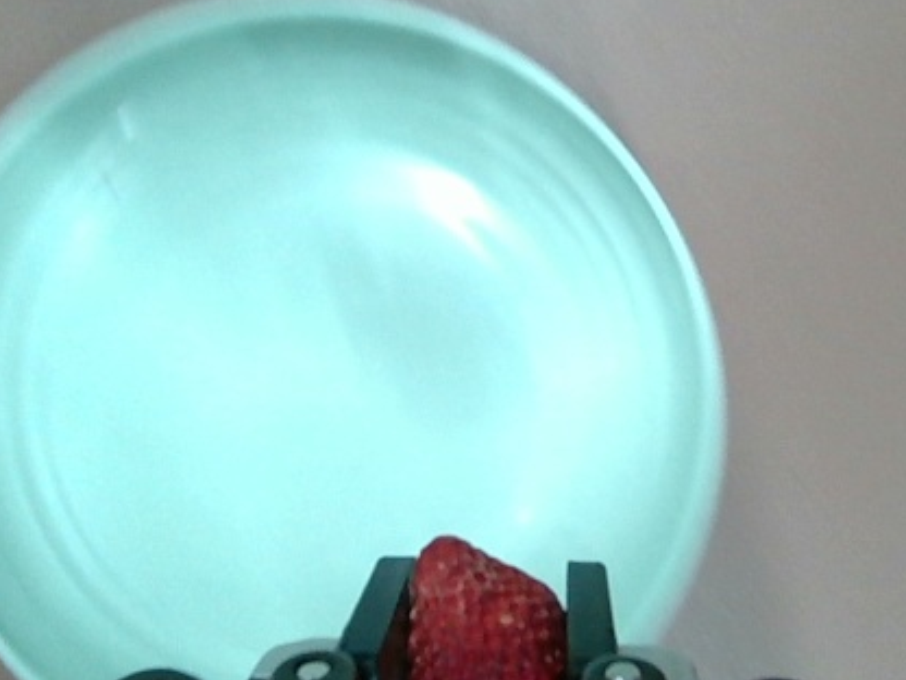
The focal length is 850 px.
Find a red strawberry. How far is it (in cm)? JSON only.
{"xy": [484, 648], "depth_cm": 13.0}
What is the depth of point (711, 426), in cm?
20.8
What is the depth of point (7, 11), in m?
0.220
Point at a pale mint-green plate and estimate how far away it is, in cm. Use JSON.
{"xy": [308, 382], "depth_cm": 22.5}
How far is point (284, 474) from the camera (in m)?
0.227
